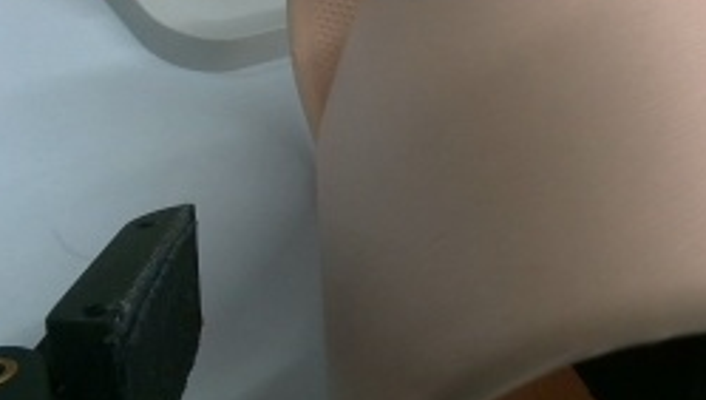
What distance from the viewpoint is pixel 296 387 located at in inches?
5.13

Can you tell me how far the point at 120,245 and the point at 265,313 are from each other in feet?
0.20

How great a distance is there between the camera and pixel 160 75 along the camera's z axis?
7.04 inches

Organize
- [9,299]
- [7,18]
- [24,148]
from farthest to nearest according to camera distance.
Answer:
1. [7,18]
2. [24,148]
3. [9,299]

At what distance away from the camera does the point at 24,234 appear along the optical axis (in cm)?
13.3

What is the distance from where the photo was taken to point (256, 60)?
0.19 m

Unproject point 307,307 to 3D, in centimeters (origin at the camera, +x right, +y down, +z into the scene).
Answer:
(-1.1, 2.5, 14.4)

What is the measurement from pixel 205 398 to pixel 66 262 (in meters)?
0.04

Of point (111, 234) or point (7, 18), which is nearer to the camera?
point (111, 234)

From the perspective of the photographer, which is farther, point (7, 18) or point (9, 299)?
point (7, 18)

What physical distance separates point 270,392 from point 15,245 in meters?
0.06

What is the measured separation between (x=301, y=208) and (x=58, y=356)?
99 mm

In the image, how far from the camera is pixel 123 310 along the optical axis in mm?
68

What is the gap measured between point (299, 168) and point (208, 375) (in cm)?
6.6

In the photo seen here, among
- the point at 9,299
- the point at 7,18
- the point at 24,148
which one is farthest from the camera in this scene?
the point at 7,18

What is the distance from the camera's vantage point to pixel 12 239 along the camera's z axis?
0.432ft

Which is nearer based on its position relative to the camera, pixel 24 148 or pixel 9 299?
pixel 9 299

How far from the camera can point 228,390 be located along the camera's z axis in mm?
125

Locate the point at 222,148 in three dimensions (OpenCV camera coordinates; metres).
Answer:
(-0.036, -0.014, 0.168)

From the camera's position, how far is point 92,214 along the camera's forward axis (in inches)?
5.59

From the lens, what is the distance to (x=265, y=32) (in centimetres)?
19.0

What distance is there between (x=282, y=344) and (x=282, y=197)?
4.3cm

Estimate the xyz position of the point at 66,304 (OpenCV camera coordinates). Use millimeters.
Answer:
(-33, 12, 68)
